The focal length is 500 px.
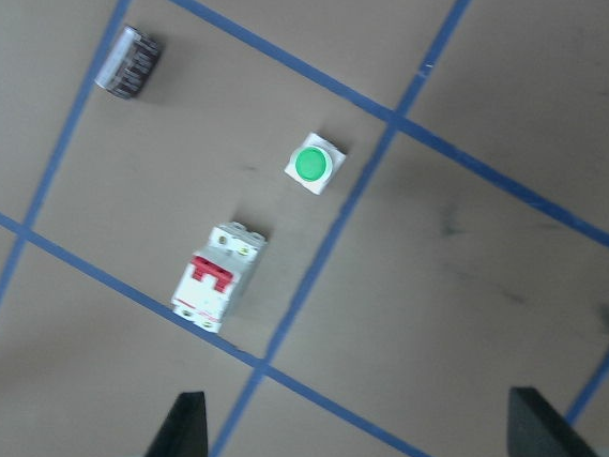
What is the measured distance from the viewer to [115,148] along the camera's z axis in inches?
16.46

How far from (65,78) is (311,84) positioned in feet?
0.678

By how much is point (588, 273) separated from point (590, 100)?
0.441 ft

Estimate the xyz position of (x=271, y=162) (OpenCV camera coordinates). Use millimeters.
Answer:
(-27, -54, 404)

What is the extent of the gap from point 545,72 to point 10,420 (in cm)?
55.4

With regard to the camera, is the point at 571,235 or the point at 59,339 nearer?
the point at 571,235

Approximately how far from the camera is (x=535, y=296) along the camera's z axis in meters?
0.394

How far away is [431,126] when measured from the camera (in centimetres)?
38.4

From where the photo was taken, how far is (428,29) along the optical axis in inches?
14.72

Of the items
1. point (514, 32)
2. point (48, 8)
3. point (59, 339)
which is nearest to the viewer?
point (514, 32)

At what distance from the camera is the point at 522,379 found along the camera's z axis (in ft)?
1.328

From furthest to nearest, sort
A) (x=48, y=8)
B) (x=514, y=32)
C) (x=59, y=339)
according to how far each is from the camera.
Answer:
1. (x=59, y=339)
2. (x=48, y=8)
3. (x=514, y=32)

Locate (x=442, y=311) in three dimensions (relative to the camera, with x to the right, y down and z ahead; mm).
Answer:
(113, 69, 405)

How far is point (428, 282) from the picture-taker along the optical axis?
403mm

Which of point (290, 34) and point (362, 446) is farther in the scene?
point (362, 446)

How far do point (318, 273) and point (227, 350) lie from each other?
0.346 ft

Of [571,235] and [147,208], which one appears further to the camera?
[147,208]

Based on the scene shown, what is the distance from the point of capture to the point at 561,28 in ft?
1.188

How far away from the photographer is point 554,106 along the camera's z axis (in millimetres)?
371

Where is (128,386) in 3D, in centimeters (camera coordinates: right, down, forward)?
(-15.7, 14.2, 44.8)

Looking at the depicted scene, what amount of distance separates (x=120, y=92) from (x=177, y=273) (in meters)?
0.154

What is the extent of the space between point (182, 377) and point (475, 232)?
280mm

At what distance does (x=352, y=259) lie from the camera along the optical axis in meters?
0.407
